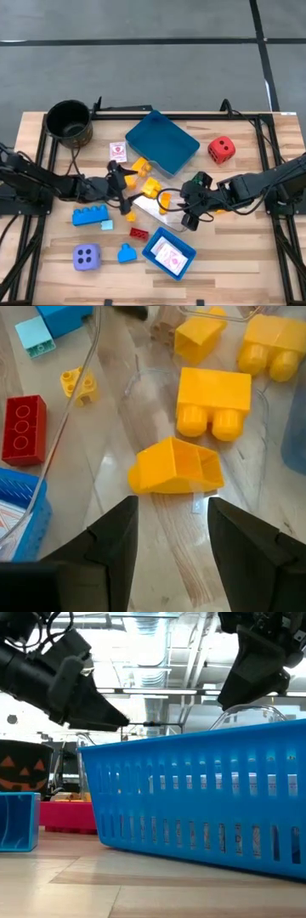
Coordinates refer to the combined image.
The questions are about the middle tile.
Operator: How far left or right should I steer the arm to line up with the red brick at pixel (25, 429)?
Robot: Roughly 12.4 centimeters to the left.
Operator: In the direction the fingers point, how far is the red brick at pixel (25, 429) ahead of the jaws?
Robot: About 15.3 centimeters, forward only.
